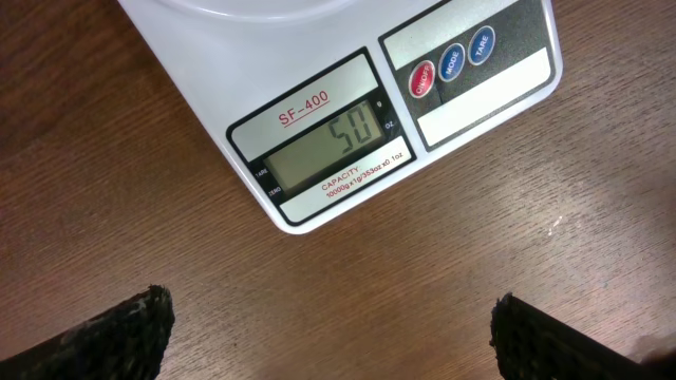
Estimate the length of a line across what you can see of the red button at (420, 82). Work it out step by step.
Physical size ≈ 1.6 cm
Edge pixels: (415, 98), (428, 61)
Size in the image = √((428 − 415)² + (98 − 61)²) = 39 px
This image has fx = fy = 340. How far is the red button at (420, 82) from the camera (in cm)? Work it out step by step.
Distance from the camera = focal length × physical size / size in the image = 340 × 1.6 / 39 = 13.9 cm
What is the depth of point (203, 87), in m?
0.136
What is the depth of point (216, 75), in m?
0.135
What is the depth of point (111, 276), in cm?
17.9
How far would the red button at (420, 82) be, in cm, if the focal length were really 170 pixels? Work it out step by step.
Distance from the camera = focal length × physical size / size in the image = 170 × 1.6 / 39 = 7.0 cm
